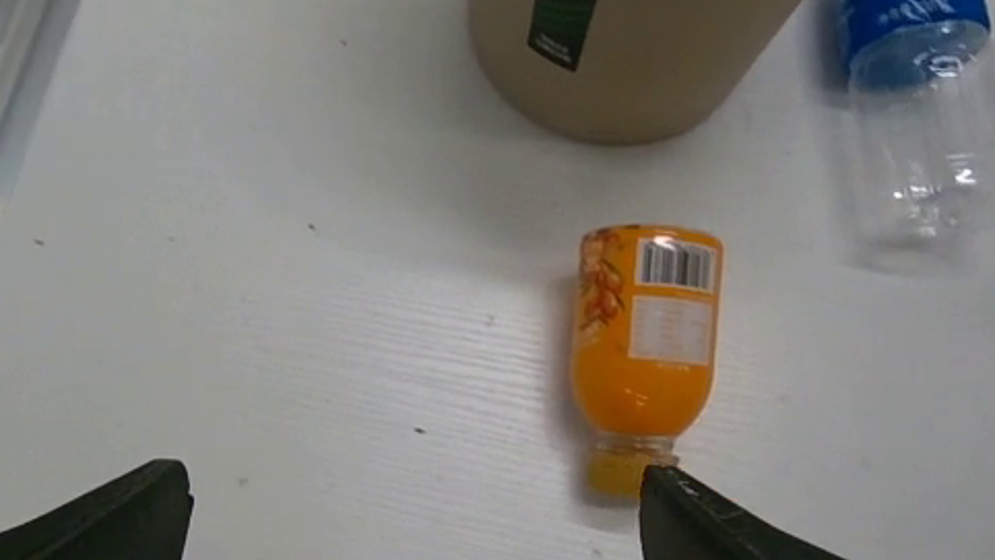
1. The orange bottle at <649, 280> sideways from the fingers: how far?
right 0.092 meters
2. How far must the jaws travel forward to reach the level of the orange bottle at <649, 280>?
~0.167 meters
